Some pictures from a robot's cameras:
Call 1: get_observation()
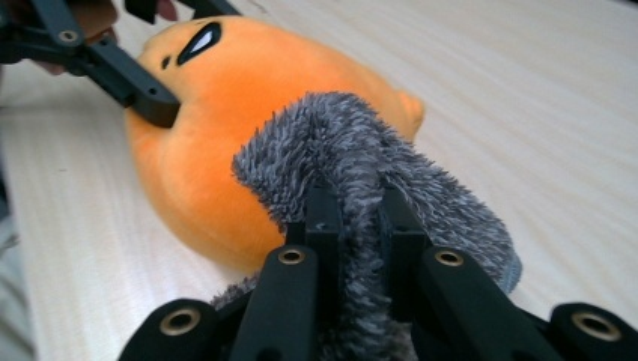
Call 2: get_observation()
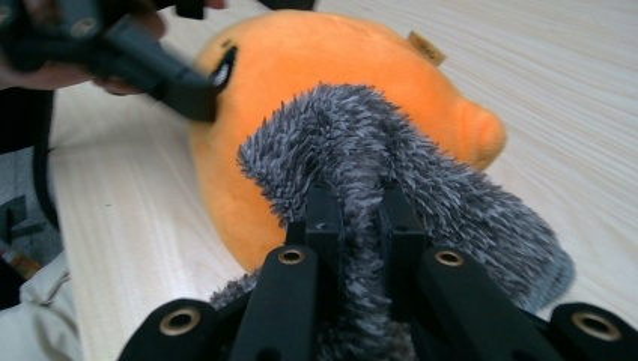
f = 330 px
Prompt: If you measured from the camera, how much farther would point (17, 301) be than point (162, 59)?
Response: Around 16.7 cm.

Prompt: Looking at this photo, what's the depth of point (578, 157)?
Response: Around 20.1 cm.

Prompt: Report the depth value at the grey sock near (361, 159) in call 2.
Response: Around 9.5 cm.

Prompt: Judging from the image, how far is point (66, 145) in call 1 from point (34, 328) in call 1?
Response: Around 13.3 cm.

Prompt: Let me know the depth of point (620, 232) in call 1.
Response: Around 19.1 cm.

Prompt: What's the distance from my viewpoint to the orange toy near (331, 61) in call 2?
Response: Around 12.3 cm.

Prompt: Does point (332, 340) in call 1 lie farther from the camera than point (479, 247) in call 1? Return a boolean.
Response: False

